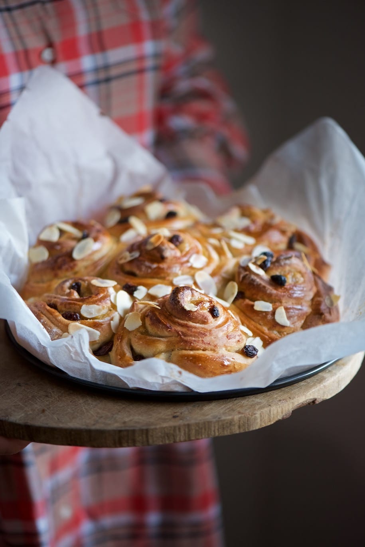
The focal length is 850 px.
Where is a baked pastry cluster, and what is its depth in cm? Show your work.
Position in the image: (179, 284)
Endpoints: (28, 277), (338, 297)
Span in pixels = sqrt((338 - 28)^2 + (297 - 277)^2) = 311 px
Actual span ≈ 24.1 cm
Depth = focal length * actual span / span in pixels = 850 * 24.1 / 311 = 65.9 cm
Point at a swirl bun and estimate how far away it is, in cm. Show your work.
Position in the image: (182, 334)
Endpoints: (118, 329), (245, 340)
Span in pixels = sqrt((245 - 118)^2 + (340 - 329)^2) = 127 px
Actual span ≈ 8.9 cm
Depth = focal length * actual span / span in pixels = 850 * 8.9 / 127 = 59.6 cm
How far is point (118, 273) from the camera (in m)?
0.672
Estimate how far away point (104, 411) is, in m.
0.572
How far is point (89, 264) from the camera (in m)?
0.692
